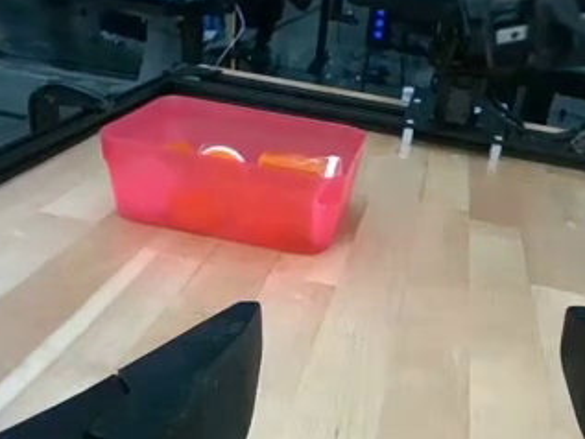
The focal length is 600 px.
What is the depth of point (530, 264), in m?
0.482
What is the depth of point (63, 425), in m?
0.063
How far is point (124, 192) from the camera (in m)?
0.440
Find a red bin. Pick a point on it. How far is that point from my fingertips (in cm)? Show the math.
Where the fingertips would meet: pixel (415, 335), depth ≈ 11.0 cm
Red bin: pixel (274, 207), depth ≈ 42.2 cm
Ahead = object depth − fingertip depth = 42.2 − 11.0 = 31.2 cm
Right of the fingertips ≈ -7.0 cm
Down from the fingertips ≈ -3.6 cm
Straight-line distance = √(ahead² + right² + down²) = √(31.2² + (-7.0)² + (-3.6)²) = 32.2 cm
